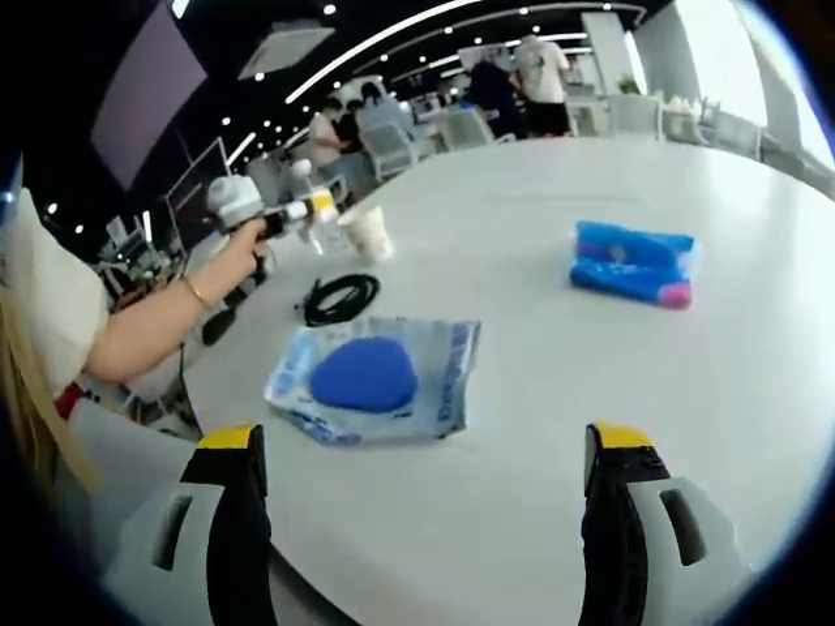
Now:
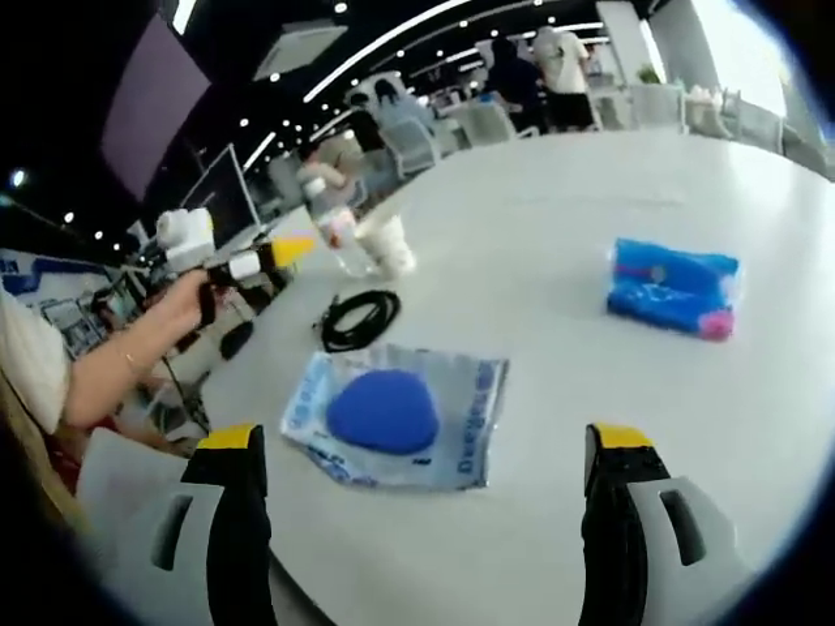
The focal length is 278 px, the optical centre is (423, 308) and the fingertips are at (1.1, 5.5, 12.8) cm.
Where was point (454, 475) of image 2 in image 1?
[434, 424]
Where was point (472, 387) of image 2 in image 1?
[448, 346]
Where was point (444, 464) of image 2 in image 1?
[424, 416]
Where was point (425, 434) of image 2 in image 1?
[405, 392]
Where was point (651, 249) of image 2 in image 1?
[611, 229]
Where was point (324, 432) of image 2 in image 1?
[307, 397]
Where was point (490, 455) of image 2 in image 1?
[468, 398]
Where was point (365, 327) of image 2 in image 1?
[346, 306]
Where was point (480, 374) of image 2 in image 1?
[455, 335]
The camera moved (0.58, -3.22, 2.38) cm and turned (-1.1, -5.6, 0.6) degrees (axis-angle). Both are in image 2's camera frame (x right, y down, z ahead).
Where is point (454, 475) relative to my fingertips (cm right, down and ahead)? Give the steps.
In image 1: (434, 424)
Lens distortion: too large to triangulate
Estimated depth ~ 15.4 cm
Right of the camera ~ 2.0 cm
Down from the camera ~ 10.8 cm
Offset = (right, down, depth) - fingertips = (2.0, 10.8, 15.4) - (1.1, 5.5, 12.8) = (0.9, 5.3, 2.6) cm
If I closed now, would that point be between the fingertips? no
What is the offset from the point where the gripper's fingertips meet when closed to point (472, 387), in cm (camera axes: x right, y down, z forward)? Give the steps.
In image 1: (448, 346)
Lens distortion: too large to triangulate
Estimated depth ~ 19.5 cm
Right of the camera ~ 3.7 cm
Down from the camera ~ 5.9 cm
Offset = (right, down, depth) - fingertips = (3.7, 5.9, 19.5) - (1.1, 5.5, 12.8) = (2.6, 0.4, 6.7) cm
If I closed now, would that point be between the fingertips? no
